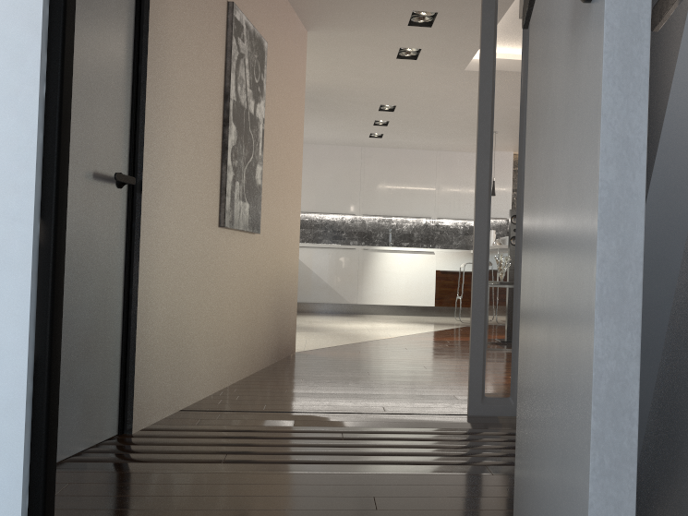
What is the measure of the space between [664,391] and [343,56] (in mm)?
6263

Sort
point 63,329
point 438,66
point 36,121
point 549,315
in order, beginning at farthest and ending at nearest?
point 438,66 > point 63,329 > point 36,121 > point 549,315

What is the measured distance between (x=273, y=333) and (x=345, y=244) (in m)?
7.00

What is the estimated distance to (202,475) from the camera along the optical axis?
2601 millimetres

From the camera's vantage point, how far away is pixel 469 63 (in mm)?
7297

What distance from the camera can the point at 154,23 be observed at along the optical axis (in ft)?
10.8

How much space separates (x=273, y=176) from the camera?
5.42m

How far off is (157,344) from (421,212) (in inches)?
357

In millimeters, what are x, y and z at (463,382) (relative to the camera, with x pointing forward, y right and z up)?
(4881, 722, -756)

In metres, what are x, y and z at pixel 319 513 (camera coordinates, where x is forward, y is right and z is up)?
(2.22, -0.07, -0.69)

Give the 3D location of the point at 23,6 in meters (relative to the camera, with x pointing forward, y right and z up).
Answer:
(1.54, -0.58, 0.46)

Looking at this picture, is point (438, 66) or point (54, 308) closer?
point (54, 308)

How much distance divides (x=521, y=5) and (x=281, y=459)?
2376 millimetres

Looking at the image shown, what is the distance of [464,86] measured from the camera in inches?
312

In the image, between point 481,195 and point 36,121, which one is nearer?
point 36,121

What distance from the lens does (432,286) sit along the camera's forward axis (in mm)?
11874

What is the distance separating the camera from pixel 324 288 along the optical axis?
11833 mm

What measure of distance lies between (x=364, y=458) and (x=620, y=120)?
7.69 feet

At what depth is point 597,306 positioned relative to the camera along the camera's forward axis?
2.24 ft

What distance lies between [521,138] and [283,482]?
205 centimetres

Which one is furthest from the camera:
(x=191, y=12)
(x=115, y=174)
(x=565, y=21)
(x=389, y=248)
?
(x=389, y=248)

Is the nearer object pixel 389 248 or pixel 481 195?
pixel 481 195

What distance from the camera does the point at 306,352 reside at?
21.0 feet
